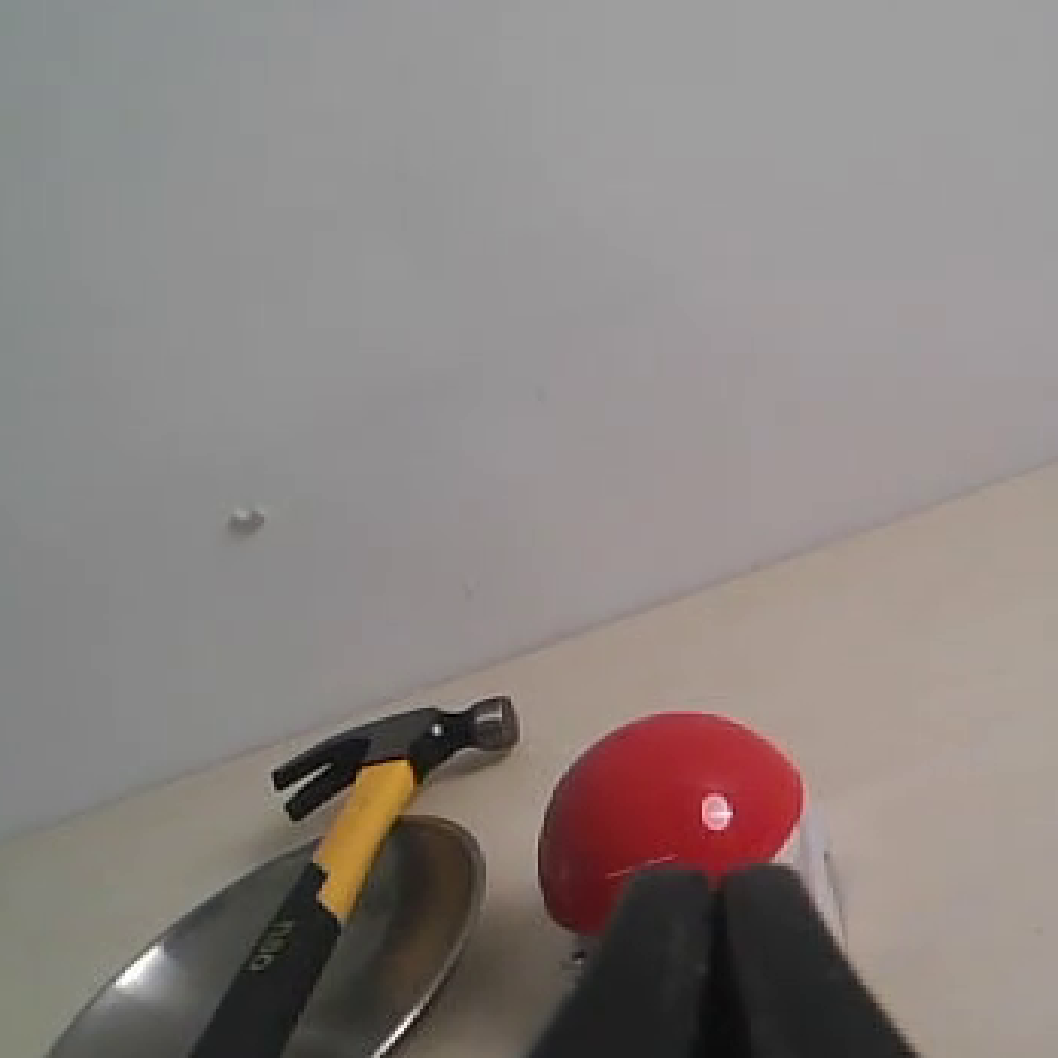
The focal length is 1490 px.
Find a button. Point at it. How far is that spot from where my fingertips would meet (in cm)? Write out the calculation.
Where the fingertips would meet: at (717, 983), depth ≈ 12.0 cm
Button: at (667, 798), depth ≈ 46.1 cm
Ahead = object depth - fingertip depth = 46.1 - 12.0 = 34.1 cm
Right of the fingertips ≈ -1.1 cm
Down from the fingertips ≈ 3.9 cm
Distance = √(ahead² + right² + down²) = √(34.1² + (-1.1)² + 3.9²) = 34.3 cm
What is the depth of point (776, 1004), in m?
0.093
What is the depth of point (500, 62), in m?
0.646
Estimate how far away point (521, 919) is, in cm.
56.6
